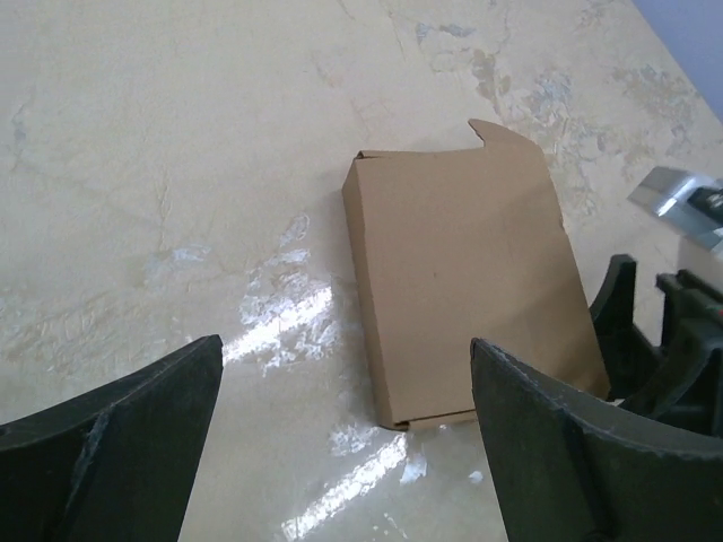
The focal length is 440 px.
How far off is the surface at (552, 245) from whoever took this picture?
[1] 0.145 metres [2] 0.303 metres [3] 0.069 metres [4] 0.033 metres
[2]

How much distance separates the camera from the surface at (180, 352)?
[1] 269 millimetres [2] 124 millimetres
[2]

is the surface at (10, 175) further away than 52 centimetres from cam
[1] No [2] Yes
[1]

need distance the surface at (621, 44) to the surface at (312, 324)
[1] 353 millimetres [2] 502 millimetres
[2]

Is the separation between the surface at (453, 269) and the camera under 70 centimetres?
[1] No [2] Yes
[2]

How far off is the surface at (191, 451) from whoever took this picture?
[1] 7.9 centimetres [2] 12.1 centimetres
[2]

